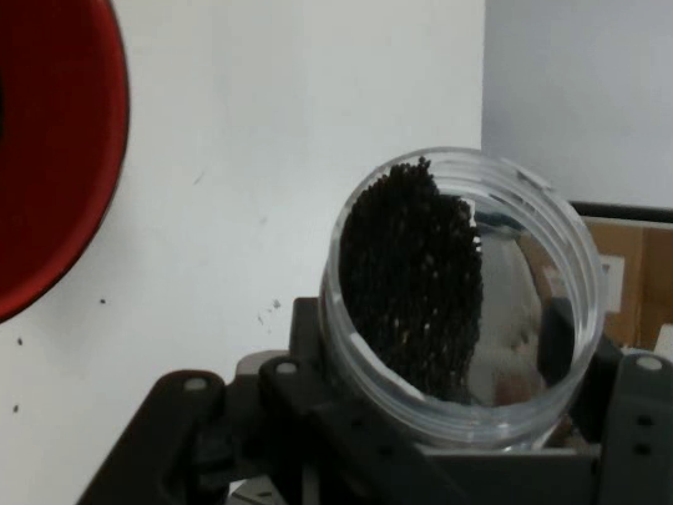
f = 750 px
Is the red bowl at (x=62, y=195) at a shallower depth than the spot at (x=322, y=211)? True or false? True.
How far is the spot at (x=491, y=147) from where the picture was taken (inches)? Around 47.9 inches.
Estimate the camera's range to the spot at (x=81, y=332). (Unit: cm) Maybe 36.2 centimetres.
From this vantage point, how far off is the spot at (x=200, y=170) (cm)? The camera is 42.2 centimetres from the spot at (x=200, y=170).
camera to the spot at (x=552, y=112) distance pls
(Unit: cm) It's about 115.5 centimetres away.
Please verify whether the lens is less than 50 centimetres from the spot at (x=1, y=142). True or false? True.
